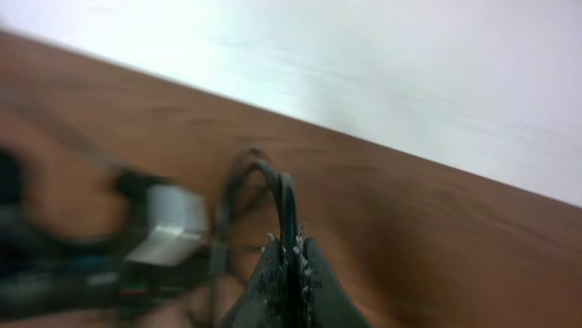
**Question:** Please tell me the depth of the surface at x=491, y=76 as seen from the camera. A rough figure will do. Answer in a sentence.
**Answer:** Its depth is about 45 centimetres.

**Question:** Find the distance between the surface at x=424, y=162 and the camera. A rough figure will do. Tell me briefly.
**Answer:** About 63 centimetres.

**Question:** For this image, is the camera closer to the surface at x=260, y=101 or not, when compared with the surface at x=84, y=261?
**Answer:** No

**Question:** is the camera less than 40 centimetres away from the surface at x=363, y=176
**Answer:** No

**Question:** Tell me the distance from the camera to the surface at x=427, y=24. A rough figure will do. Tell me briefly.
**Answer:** 42 centimetres.

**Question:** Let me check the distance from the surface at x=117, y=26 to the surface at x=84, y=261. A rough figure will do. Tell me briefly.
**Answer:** Roughly 57 centimetres in a straight line.

